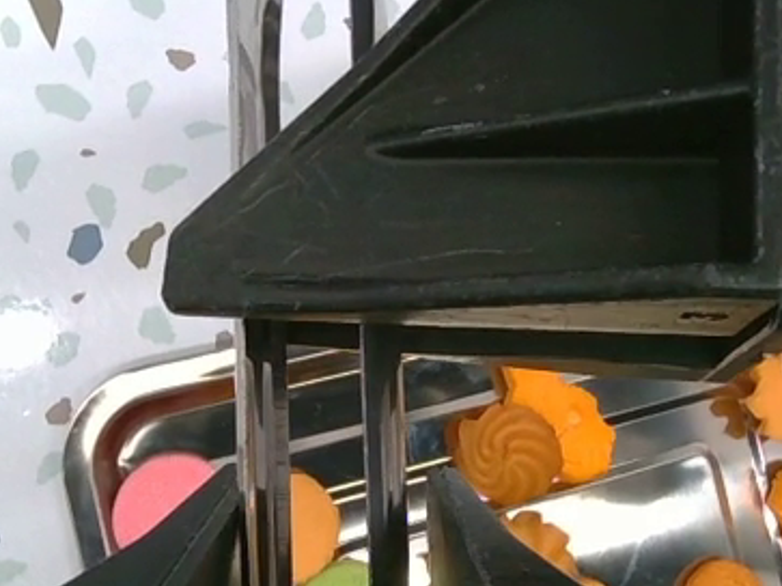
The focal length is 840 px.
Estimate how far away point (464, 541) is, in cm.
10.6
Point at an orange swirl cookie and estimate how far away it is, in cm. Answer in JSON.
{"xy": [507, 453], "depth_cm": 32.2}
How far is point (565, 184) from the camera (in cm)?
10.6
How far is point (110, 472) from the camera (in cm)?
30.9
